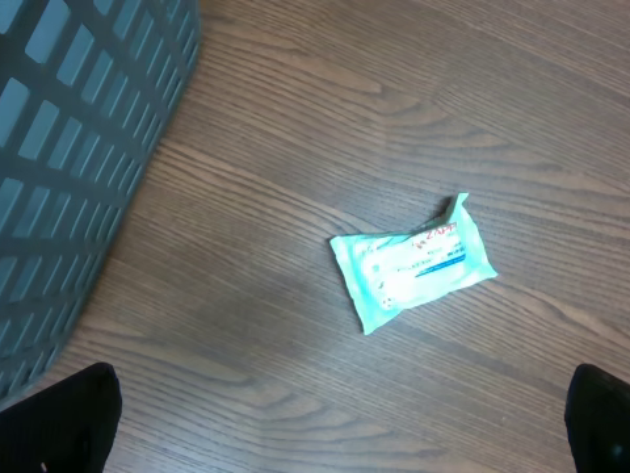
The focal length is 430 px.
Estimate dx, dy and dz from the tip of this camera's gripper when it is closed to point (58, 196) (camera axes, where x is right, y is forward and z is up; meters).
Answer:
(-0.143, 0.141, 0.056)

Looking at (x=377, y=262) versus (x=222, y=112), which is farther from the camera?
(x=222, y=112)

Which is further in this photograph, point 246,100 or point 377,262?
point 246,100

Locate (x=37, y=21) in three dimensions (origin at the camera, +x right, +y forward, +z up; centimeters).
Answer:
(-10.3, 16.3, 8.0)

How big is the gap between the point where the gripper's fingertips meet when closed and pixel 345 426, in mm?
303

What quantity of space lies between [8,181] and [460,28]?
1.234ft

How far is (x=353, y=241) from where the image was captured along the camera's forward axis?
35.3cm

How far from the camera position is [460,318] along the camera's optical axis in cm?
37.6

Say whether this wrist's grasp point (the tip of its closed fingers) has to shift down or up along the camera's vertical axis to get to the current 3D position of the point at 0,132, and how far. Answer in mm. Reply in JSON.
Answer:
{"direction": "up", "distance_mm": 75}

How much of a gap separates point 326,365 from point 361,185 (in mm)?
160

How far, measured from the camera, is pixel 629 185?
15.32 inches

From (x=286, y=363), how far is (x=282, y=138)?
7.69 inches

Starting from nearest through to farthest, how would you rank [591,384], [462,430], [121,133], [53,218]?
1. [591,384]
2. [53,218]
3. [121,133]
4. [462,430]

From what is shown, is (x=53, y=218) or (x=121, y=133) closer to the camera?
(x=53, y=218)

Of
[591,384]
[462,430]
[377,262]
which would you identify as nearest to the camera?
[591,384]

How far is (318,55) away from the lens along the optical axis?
0.383m

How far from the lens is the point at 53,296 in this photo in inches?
11.26

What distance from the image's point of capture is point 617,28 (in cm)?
39.7

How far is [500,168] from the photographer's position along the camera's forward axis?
38.5 centimetres

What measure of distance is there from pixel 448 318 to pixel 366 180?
0.470 feet

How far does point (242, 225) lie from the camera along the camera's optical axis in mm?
372

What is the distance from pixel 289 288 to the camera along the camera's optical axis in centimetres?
37.1

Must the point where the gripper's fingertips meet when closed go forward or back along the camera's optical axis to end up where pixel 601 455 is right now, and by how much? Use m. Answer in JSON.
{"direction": "back", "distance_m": 0.019}

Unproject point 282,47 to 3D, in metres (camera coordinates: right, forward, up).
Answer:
(-0.028, 0.382, 0.168)

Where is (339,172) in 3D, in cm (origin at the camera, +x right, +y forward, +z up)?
(2.2, 37.8, 5.6)

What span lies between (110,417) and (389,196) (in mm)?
313

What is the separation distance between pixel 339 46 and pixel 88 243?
265 mm
